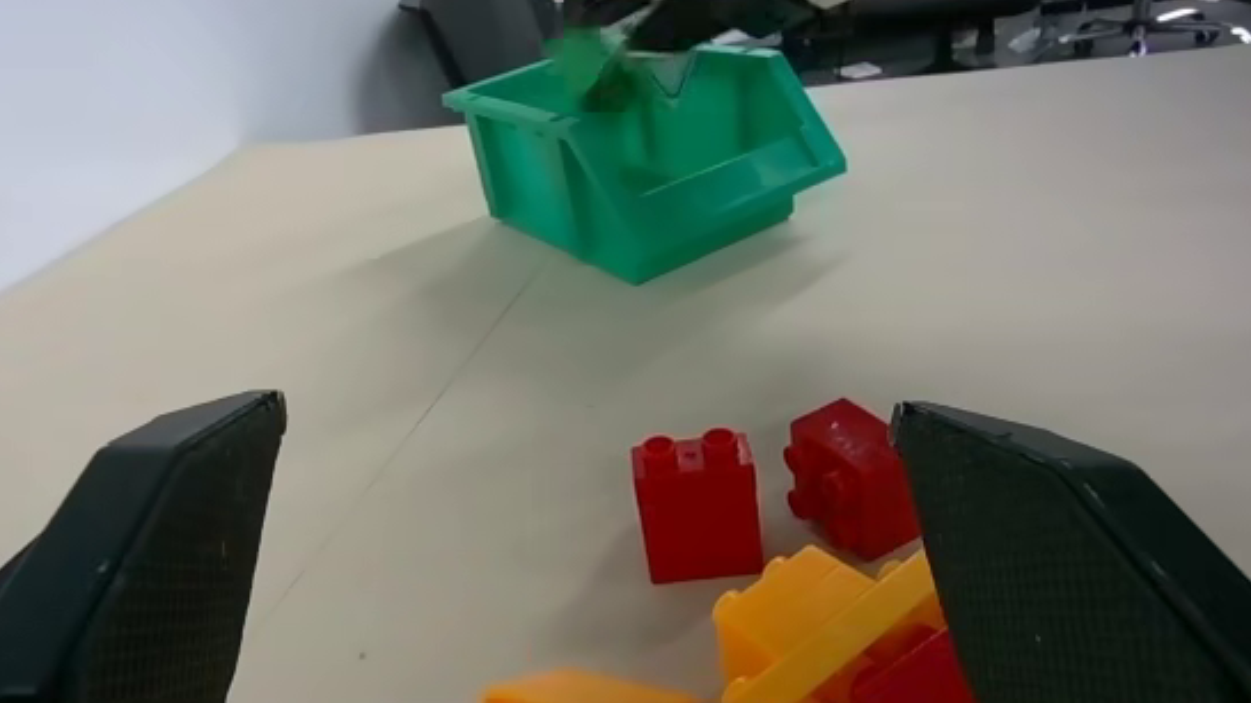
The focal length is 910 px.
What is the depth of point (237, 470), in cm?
8.6
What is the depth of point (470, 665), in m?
0.253
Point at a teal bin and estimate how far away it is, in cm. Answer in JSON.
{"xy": [734, 168], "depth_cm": 44.5}
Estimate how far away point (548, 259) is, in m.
0.507
